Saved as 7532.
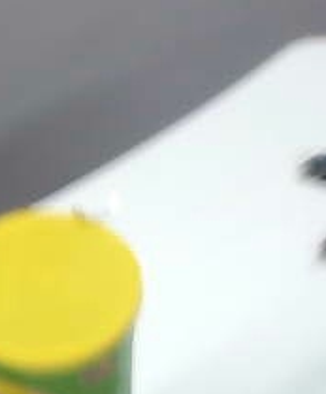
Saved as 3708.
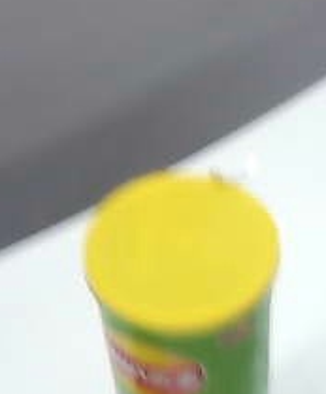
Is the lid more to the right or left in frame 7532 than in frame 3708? left
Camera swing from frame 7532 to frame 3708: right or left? left
